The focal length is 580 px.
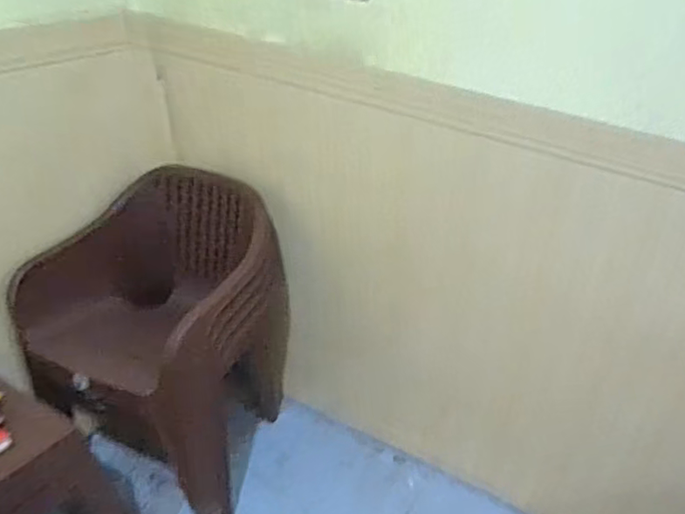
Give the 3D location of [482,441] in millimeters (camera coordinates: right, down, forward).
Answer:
(459, 600, 1775)

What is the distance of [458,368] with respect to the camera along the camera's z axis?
68.23 inches

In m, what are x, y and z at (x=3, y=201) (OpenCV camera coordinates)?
(-0.877, -0.135, 1.728)

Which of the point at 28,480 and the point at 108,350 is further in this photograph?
the point at 108,350

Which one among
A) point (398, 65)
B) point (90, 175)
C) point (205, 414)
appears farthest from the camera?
point (90, 175)

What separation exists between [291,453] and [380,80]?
3.849 ft

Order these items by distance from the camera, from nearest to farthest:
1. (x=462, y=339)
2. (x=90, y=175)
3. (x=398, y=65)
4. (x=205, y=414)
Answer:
(x=398, y=65) < (x=205, y=414) < (x=462, y=339) < (x=90, y=175)

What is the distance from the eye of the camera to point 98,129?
1.841 meters

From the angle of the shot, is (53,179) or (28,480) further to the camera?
(53,179)

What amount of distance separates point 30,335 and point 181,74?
831 mm

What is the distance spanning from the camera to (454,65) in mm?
1261

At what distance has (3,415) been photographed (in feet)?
4.559

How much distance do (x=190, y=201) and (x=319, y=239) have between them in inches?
16.15

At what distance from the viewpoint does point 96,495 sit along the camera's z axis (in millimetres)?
1596

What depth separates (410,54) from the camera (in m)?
1.308

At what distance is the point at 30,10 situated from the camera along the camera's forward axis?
1668 millimetres

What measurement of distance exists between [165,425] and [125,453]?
611 millimetres

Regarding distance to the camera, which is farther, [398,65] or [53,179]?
[53,179]

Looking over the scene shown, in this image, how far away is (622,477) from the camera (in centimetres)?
146.0

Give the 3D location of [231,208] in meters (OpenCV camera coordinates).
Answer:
(-0.319, -0.139, 1.850)

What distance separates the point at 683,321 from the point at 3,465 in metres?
1.558

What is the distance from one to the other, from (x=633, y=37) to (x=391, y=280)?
90.3 cm

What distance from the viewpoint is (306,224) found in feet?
5.621
